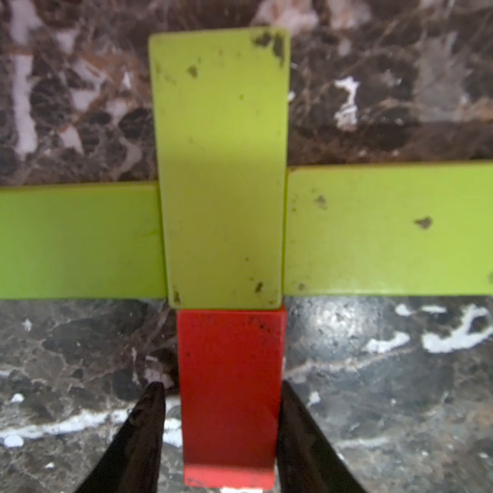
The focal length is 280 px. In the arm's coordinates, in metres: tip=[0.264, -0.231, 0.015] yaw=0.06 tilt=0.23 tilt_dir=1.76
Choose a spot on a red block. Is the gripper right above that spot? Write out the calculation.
Red block: pixel (230, 350)
Spot straight below the gripper: (216, 395)
Gap right in the image ≈ 0.005 m
Gap up in the image ≈ 0.027 m
Image right, in the arm's axes = (cos(yaw), sin(yaw)) = (cos(0.06), sin(0.06)) = (0.998, 0.060)
Image up, in the arm's axes = (-sin(yaw), cos(yaw)) = (-0.060, 0.998)
Move = gap right × image right + gap up × image up = 0.005 × (0.998, 0.060) + 0.027 × (-0.060, 0.998) = (0.003, 0.027) m
Goal = tip + move = (0.264, -0.231) + (0.003, 0.027) = (0.267, -0.204) m
Distance to move = √(0.003² + 0.027²) = 0.027 m
Lined up (within 0.02 m)? 0.027 ≥ 0.02, so no
